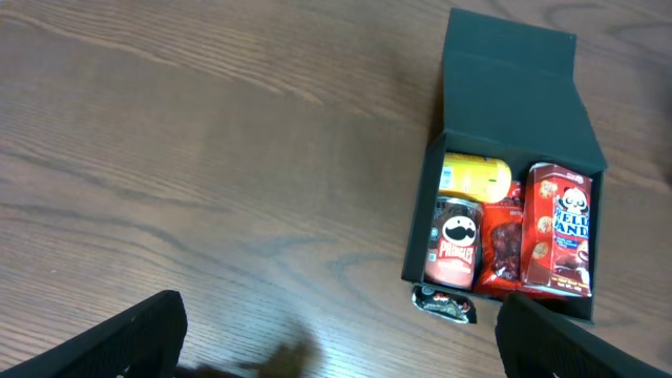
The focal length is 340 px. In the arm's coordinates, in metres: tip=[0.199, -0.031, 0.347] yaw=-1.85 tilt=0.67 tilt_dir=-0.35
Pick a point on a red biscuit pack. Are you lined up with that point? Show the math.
Red biscuit pack: at (553, 256)
Going straight down, the gripper lands at: (321, 271)
Gap right in the image ~ 0.254 m
Gap up in the image ~ 0.019 m
Image right, in the arm's axes = (cos(yaw), sin(yaw)) = (cos(-1.85), sin(-1.85)) = (-0.276, -0.961)
Image up, in the arm's axes = (-sin(yaw), cos(yaw)) = (0.961, -0.276)
Move = gap right * image right + gap up * image up = 0.254 * (-0.276, -0.961) + 0.019 * (0.961, -0.276) = (-0.052, -0.249) m
Target = tip + move = (0.199, -0.031) + (-0.052, -0.249) = (0.147, -0.280) m
Distance to move = sqrt((-0.052)**2 + (-0.249)**2) = 0.254 m
Lined up (within 0.02 m)? 0.254 >= 0.02, so no
